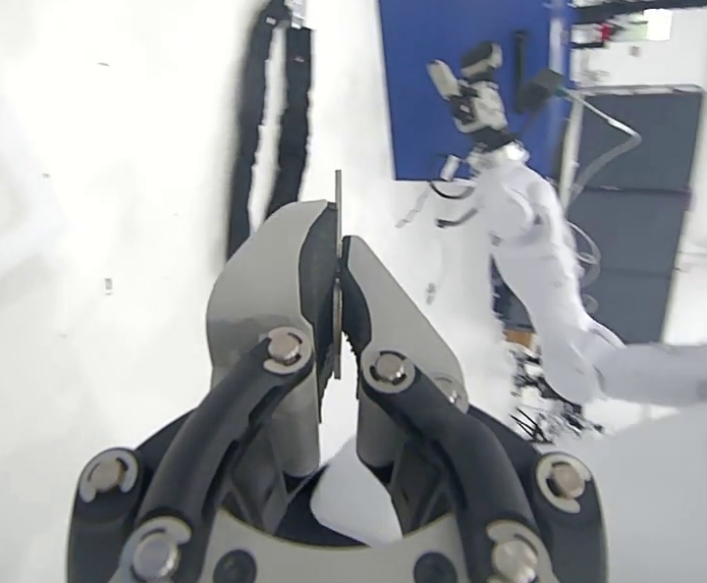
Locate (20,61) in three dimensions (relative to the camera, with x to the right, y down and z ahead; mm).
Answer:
(-184, -126, 235)

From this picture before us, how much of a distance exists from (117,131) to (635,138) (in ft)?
12.59

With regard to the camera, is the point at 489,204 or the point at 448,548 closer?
the point at 448,548

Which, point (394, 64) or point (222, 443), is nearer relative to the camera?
point (222, 443)

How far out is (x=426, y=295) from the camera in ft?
9.79

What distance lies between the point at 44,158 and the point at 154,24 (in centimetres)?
13.0

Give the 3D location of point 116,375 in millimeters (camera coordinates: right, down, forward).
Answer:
(-166, 59, 329)

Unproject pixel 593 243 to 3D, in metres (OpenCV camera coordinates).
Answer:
(1.866, -0.368, 3.651)

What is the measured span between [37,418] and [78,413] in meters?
0.03

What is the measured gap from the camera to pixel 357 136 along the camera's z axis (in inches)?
24.20

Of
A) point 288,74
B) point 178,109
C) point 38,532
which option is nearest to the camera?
point 38,532

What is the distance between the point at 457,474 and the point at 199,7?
39.2 cm

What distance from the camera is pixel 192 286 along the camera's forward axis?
0.39 meters

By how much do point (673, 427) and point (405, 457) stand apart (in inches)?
19.28

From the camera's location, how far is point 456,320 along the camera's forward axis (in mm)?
3585

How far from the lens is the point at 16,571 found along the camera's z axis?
28.1 cm

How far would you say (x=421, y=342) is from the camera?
0.332 ft

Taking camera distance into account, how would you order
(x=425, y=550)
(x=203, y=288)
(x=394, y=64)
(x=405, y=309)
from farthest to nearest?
1. (x=394, y=64)
2. (x=203, y=288)
3. (x=405, y=309)
4. (x=425, y=550)

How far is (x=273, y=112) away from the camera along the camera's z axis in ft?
1.46

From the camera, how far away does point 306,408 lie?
0.308ft

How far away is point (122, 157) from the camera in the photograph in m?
0.30

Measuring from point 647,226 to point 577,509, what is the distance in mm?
4068

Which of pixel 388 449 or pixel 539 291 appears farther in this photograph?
pixel 539 291
